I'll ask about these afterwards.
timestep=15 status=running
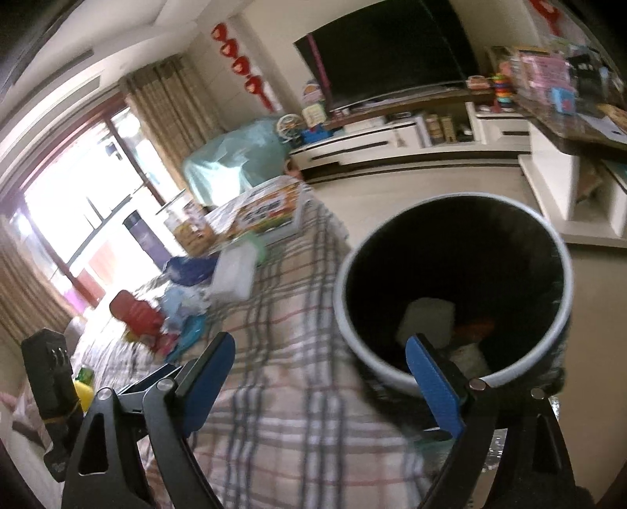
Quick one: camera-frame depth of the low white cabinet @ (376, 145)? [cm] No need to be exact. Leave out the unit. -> 150
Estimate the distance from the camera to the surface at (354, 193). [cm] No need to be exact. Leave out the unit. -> 156
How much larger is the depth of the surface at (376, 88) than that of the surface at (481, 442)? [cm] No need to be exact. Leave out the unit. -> 127
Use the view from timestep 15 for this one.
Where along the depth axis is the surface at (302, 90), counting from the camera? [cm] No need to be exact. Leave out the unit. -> 177
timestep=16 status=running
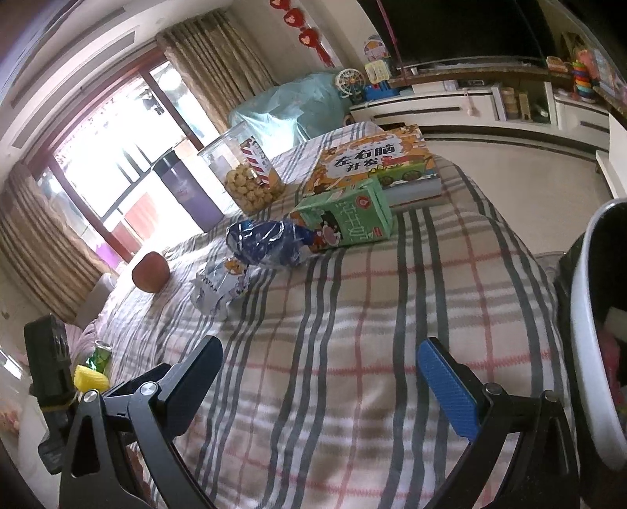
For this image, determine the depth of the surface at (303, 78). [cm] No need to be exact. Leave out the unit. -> 173
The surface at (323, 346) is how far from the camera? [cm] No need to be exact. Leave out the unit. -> 16
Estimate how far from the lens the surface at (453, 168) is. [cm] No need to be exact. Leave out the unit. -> 23
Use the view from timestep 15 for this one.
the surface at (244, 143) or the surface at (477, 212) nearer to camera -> surface at (477, 212)
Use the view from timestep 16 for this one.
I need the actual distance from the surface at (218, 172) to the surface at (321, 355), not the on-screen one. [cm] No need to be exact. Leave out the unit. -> 36
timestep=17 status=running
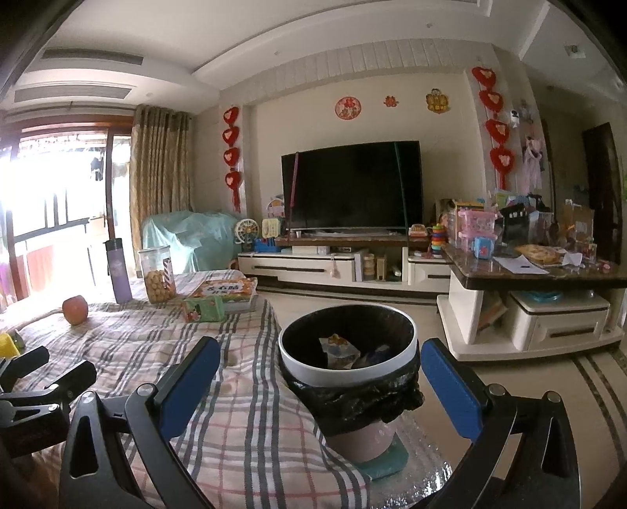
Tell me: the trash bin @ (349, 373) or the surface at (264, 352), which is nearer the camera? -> trash bin @ (349, 373)
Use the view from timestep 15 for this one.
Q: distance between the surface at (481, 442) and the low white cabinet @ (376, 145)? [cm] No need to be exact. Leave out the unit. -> 176
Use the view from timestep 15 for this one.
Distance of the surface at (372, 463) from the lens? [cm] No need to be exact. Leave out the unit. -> 11
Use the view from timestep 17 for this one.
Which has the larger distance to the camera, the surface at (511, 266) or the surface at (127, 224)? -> surface at (127, 224)
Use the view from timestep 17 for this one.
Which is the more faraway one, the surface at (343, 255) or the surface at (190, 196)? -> surface at (190, 196)
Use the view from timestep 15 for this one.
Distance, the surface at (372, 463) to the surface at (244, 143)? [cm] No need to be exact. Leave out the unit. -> 233
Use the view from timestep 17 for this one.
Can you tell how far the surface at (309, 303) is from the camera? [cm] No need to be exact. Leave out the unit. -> 184
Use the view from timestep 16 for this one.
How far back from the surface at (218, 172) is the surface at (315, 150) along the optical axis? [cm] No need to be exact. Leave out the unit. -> 12
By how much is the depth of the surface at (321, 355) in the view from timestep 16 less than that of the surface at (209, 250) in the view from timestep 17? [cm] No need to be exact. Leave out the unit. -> 186
